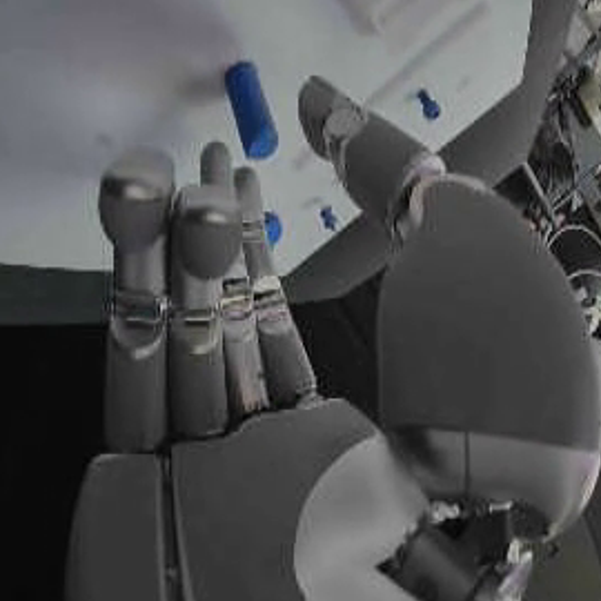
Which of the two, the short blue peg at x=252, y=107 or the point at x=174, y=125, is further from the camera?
The point at x=174, y=125
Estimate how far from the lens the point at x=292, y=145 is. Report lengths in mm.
201 millimetres
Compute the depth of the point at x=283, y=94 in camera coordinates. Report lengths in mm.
156 millimetres
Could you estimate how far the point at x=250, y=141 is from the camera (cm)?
11.3 centimetres
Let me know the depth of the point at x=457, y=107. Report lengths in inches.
9.3 inches
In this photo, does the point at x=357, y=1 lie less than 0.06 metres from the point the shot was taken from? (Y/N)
N
